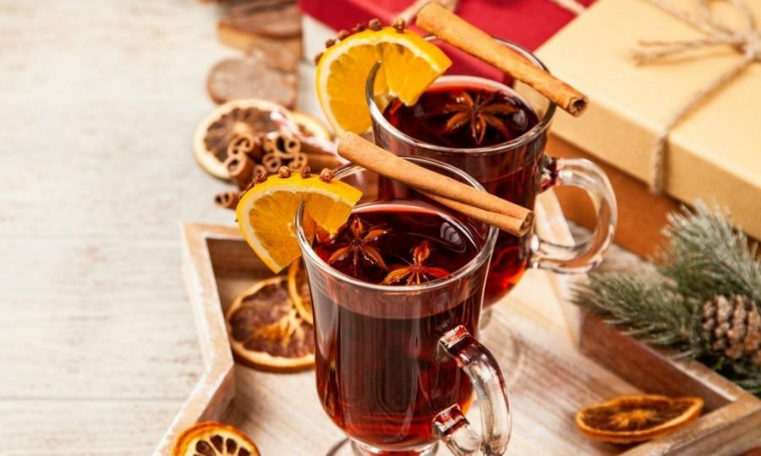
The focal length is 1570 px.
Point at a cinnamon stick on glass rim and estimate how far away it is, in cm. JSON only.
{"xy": [438, 187], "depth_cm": 60.2}
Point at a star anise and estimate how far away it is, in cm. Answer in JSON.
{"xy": [478, 114], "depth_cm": 68.3}
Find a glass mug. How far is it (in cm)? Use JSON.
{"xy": [516, 181], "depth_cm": 66.3}
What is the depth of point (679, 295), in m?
0.730
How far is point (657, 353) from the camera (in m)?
0.708
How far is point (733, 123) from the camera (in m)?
0.751
